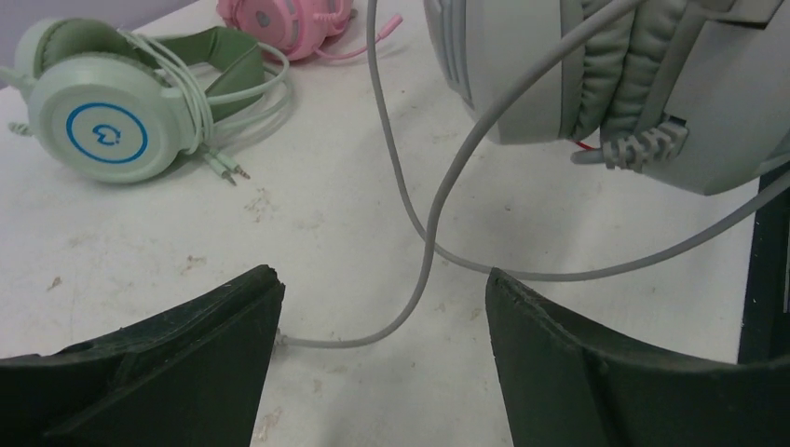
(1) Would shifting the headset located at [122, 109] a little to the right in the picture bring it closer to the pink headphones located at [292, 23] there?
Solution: yes
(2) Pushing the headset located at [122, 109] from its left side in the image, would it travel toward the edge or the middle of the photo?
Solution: the middle
